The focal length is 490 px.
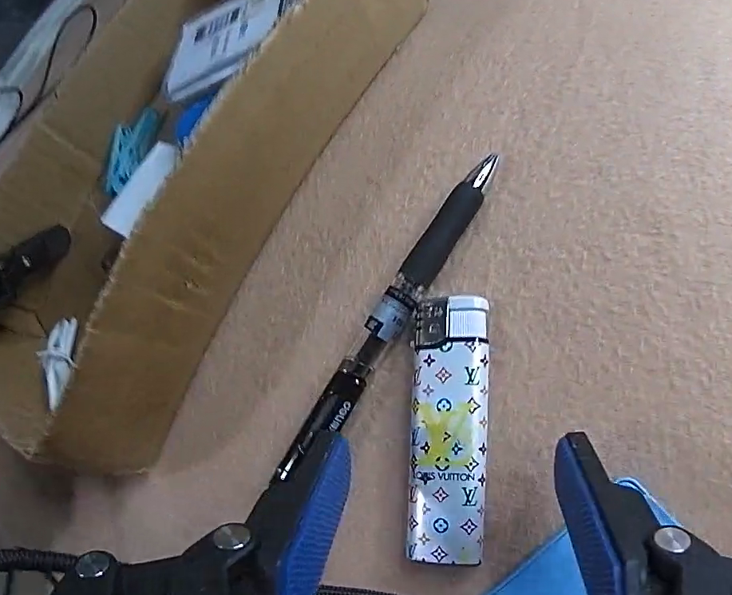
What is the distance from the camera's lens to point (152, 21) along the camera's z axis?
253 mm

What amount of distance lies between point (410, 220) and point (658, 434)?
11.1 cm

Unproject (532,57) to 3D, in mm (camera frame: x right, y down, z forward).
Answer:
(66, -102, 181)

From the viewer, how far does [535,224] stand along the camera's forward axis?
0.518 feet

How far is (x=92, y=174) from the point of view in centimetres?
27.0

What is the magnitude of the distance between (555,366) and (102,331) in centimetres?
14.1

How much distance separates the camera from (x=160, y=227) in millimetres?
144

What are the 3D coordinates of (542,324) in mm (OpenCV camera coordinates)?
(55, 8, 147)

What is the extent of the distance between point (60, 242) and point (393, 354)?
8.62 inches

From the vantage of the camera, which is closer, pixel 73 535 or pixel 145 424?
pixel 145 424

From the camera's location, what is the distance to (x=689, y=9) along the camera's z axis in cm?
15.9

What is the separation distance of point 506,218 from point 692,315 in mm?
70

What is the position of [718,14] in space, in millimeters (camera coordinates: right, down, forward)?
(151, -132, 153)

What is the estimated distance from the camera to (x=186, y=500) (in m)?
0.181

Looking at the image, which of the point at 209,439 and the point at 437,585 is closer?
the point at 437,585

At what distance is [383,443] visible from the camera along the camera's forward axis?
0.511 ft

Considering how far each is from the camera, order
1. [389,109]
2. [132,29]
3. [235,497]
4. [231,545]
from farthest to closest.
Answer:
[132,29]
[389,109]
[235,497]
[231,545]

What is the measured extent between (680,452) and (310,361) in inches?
4.99

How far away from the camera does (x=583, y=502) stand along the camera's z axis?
3.24 inches

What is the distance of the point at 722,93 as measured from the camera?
143mm

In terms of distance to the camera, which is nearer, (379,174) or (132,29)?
(379,174)

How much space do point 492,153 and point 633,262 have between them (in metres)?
0.066

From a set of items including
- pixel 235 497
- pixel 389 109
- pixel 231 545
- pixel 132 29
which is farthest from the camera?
pixel 132 29
